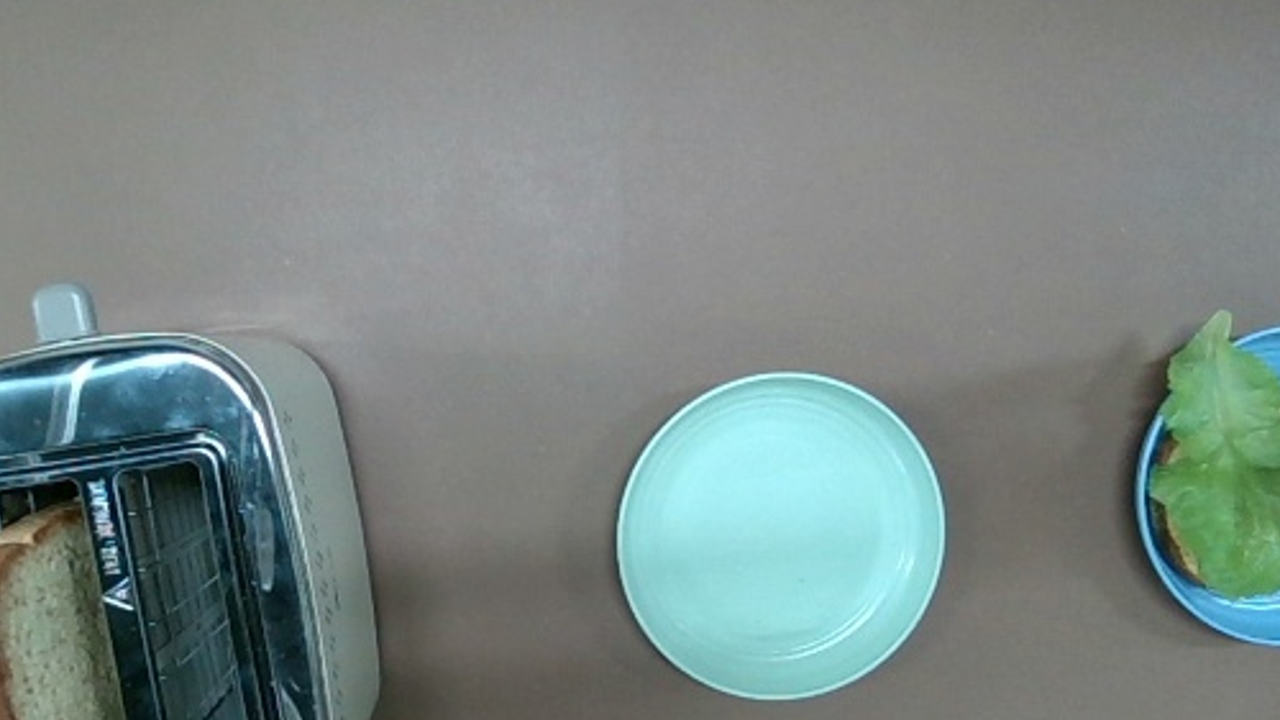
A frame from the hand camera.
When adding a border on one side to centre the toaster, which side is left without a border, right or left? right
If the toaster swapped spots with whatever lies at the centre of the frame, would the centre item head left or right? left
